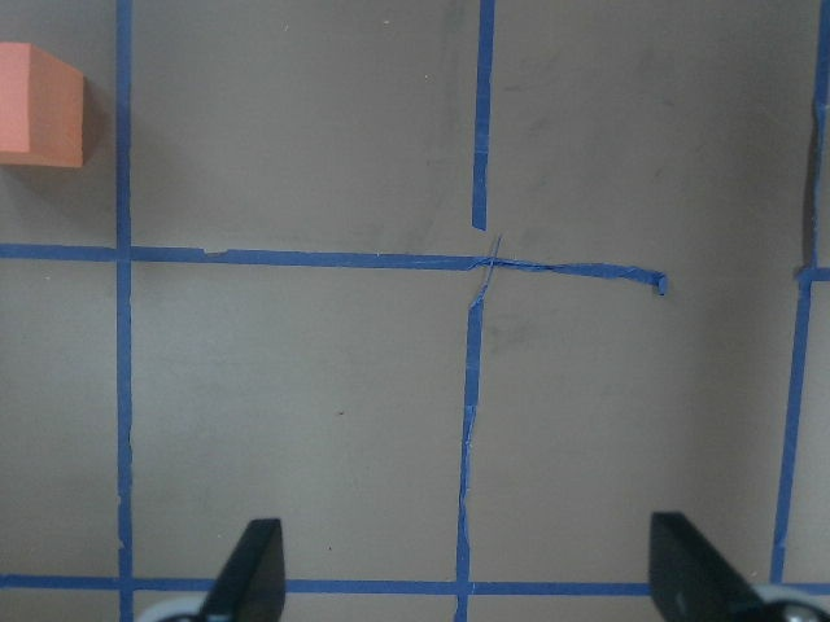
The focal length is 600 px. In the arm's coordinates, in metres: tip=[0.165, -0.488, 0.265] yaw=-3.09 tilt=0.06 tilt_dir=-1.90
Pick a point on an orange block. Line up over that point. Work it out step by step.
Orange block: at (42, 90)
Going straight down, the gripper lands at: (428, 377)
Gap right in the picture ≈ -0.233 m
Gap up in the picture ≈ 0.189 m
Picture right, in the arm's axes = (cos(yaw), sin(yaw)) = (cos(-3.09), sin(-3.09)) = (-0.999, -0.052)
Picture up, in the arm's axes = (-sin(yaw), cos(yaw)) = (0.052, -0.999)
Move = gap right · picture right + gap up · picture up = -0.233 · (-0.999, -0.052) + 0.189 · (0.052, -0.999) = (0.243, -0.177) m
Goal = tip + move = (0.165, -0.488) + (0.243, -0.177) = (0.408, -0.665) m
Length of the move = √(0.243² + (-0.177)²) = 0.301 m
Lined up already (within 0.02 m)? 0.301 ≥ 0.02, so no
